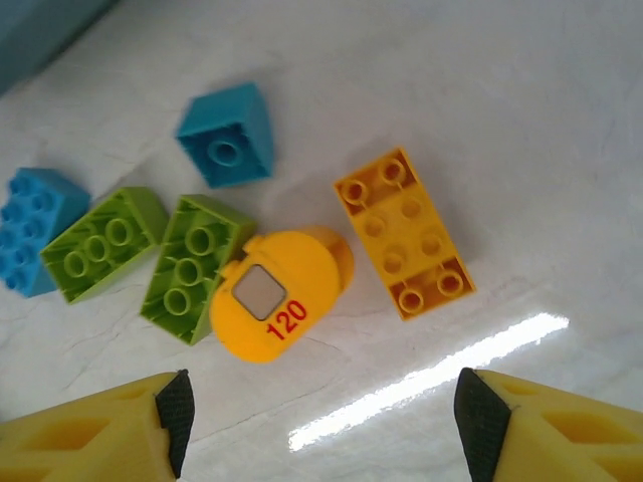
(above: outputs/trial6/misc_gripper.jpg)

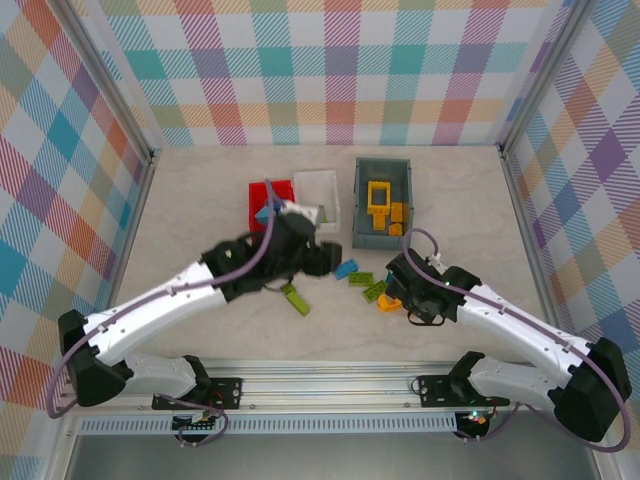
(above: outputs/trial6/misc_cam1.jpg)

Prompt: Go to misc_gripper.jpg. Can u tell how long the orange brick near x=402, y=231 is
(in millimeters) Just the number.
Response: 61

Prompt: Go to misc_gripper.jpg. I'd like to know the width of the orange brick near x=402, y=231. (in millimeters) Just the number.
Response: 31

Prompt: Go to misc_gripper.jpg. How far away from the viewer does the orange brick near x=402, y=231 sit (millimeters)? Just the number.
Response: 153

